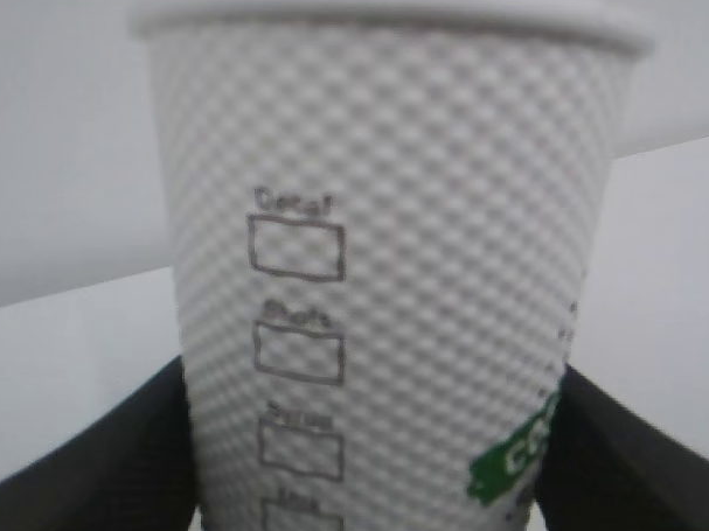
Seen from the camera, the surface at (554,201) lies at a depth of 67 millimeters.
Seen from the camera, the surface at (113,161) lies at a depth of 252 millimeters.
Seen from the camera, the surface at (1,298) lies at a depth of 263 millimeters.
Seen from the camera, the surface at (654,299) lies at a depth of 260 millimeters.
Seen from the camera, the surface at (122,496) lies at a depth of 81 millimeters.
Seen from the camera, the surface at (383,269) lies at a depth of 65 millimeters.
